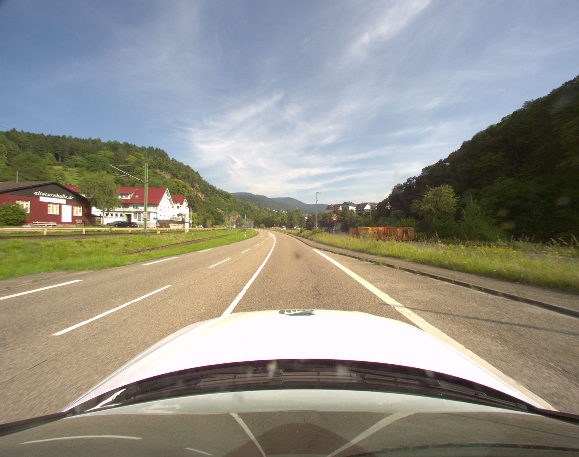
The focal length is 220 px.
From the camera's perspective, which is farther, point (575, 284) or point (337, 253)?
point (337, 253)

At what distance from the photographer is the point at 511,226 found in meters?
64.2

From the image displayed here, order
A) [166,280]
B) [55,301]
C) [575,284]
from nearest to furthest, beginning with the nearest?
[575,284] → [55,301] → [166,280]

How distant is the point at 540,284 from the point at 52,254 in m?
19.7

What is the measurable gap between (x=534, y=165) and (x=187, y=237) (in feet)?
355

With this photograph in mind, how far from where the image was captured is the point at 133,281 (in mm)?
7100

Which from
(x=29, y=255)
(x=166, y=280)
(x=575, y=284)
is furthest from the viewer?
(x=29, y=255)

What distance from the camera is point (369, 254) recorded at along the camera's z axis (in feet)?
40.3

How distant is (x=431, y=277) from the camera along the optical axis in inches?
261

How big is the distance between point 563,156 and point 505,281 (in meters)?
105

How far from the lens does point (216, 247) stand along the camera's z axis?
21247 millimetres

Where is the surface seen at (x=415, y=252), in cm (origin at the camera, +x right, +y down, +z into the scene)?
(548, 114, 972)

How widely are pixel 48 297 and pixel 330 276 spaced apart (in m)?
7.61

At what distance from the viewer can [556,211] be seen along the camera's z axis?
58.1m

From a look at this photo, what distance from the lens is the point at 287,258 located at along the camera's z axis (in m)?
12.2

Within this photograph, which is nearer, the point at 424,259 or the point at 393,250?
the point at 424,259

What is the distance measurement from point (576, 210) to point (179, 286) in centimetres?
9733

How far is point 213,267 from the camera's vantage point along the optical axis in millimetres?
9590

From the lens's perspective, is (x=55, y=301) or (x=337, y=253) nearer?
(x=55, y=301)

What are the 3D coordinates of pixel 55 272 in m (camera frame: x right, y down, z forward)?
(-9.84, 1.83, 8.97)

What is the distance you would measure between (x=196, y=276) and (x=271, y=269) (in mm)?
2819

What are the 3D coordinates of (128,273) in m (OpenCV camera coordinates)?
(-6.51, 1.81, 8.56)

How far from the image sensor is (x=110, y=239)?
1854 cm
